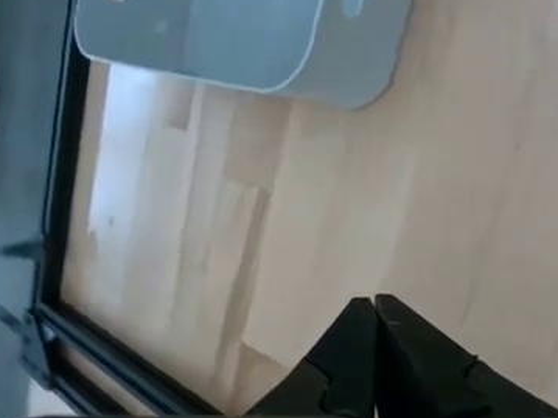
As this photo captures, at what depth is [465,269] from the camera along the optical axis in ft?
0.818

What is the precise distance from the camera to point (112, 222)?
17.77 inches

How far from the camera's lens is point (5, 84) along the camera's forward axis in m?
2.517

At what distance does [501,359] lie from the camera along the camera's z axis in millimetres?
236

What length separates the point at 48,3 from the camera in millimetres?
2244

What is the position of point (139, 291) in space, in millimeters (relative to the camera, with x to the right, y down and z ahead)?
(-116, 69, 426)

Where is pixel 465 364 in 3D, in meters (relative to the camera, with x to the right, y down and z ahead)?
(0.028, 0.023, 0.072)

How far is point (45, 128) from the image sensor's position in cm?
227.4

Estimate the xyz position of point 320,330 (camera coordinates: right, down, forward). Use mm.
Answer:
(26, 75, 307)

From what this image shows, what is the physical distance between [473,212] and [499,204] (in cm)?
1.4

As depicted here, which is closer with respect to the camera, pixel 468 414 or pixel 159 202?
pixel 468 414

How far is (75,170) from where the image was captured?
48.8cm

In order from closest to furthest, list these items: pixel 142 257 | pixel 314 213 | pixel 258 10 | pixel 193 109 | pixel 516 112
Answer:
pixel 516 112
pixel 314 213
pixel 258 10
pixel 193 109
pixel 142 257

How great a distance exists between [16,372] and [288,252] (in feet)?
8.511

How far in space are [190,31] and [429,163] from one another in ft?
0.705

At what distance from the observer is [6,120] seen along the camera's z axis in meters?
2.511

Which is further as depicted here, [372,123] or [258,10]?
[258,10]

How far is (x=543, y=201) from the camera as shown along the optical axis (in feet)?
0.743

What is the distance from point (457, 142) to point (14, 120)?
2.589 metres

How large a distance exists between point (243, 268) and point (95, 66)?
249 mm

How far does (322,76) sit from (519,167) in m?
0.103

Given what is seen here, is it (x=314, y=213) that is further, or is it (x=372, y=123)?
(x=314, y=213)

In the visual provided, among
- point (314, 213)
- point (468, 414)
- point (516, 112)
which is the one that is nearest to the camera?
point (468, 414)
